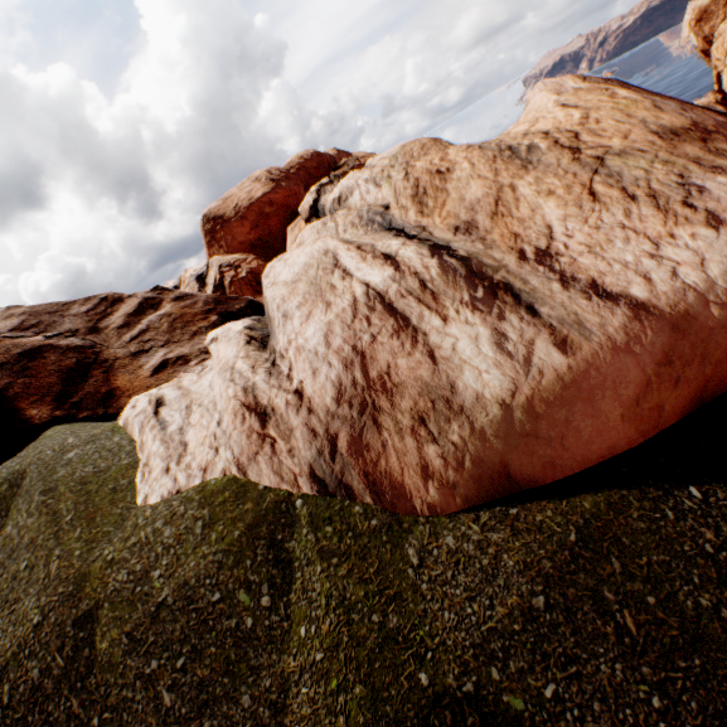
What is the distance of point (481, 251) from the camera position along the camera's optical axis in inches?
161

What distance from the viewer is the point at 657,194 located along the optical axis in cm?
375

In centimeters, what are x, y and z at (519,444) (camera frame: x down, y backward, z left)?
(63, -315, -122)

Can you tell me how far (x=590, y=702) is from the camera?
2.33 meters

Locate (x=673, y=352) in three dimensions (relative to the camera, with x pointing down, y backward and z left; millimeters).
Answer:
(-84, -3185, -2416)

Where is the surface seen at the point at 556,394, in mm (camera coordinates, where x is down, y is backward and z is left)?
(252, -3185, -1515)

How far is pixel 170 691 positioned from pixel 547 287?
4.33 m

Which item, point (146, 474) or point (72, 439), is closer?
point (146, 474)

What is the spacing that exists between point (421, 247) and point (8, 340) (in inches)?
268

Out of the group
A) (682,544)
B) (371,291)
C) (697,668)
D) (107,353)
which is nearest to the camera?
(697,668)

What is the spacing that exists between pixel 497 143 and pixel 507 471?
4.35 meters

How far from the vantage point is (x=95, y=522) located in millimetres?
3792

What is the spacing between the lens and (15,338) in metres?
6.58

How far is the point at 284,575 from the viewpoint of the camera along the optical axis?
3134 mm

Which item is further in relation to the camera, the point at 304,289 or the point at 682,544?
the point at 304,289

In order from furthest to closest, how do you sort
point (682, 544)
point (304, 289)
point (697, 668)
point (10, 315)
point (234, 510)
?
point (10, 315) → point (304, 289) → point (234, 510) → point (682, 544) → point (697, 668)

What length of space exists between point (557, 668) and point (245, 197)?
47.3 m

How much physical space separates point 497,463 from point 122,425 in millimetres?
4394

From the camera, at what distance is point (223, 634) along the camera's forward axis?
116 inches

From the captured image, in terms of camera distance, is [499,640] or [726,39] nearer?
[499,640]

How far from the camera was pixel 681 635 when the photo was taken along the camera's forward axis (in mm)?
2462

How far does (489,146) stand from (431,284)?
2.66 m

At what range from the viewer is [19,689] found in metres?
3.05
